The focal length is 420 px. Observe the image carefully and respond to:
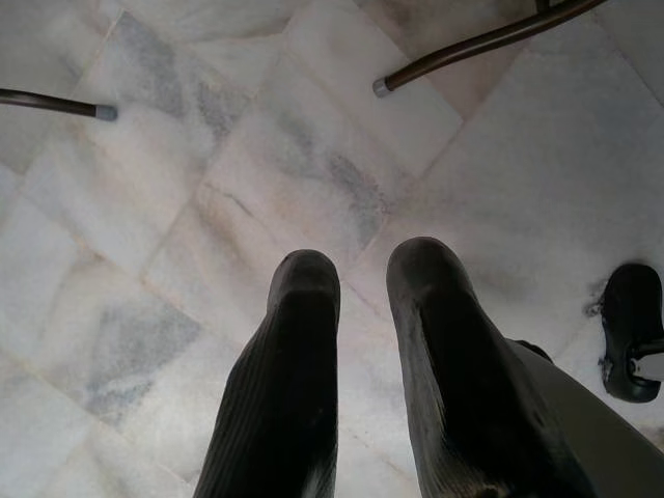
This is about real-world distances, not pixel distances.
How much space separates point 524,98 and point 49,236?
81.2 cm

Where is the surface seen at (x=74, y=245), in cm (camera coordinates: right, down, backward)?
(-45.4, -0.4, -73.1)

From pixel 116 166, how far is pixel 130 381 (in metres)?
0.37

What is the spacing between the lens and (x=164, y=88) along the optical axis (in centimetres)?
69.7

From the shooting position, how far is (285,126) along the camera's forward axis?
67.0cm

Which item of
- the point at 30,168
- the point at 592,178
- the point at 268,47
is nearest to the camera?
the point at 592,178

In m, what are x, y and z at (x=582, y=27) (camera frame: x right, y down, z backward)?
(0.356, -0.317, -0.606)

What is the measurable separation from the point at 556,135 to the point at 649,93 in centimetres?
13.7

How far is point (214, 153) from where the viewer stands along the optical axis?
0.69 metres

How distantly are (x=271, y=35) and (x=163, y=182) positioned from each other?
0.29 m

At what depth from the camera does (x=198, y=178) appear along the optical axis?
69.3cm

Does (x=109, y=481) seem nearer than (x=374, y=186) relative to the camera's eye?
No

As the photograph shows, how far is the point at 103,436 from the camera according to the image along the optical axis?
2.448ft

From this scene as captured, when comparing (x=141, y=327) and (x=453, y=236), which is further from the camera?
(x=141, y=327)

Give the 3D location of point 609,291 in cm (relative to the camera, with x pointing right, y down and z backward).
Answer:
(40.0, 6.3, -61.4)

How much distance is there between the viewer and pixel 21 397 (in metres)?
0.77

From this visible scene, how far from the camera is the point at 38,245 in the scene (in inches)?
29.13

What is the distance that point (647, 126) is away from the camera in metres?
0.60

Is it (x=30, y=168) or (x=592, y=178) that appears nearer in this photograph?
(x=592, y=178)

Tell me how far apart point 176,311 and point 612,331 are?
678 mm

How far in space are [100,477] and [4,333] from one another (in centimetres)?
31.2

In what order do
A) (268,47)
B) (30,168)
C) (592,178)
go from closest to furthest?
(592,178)
(268,47)
(30,168)

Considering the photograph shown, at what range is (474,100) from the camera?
628 mm
